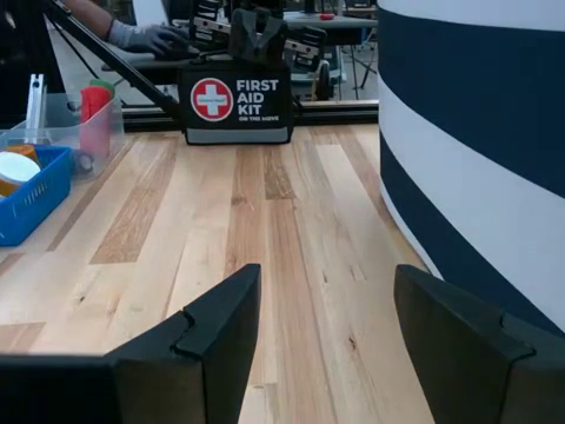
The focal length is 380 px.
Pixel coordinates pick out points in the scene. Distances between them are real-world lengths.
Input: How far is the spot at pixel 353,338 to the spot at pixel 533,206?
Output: 16.3 cm
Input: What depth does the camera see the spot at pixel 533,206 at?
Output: 18.1 cm
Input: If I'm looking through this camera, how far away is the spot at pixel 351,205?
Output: 46.7 cm
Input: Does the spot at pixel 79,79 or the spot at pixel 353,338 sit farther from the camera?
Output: the spot at pixel 79,79
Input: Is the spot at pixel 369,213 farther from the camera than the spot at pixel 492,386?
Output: yes
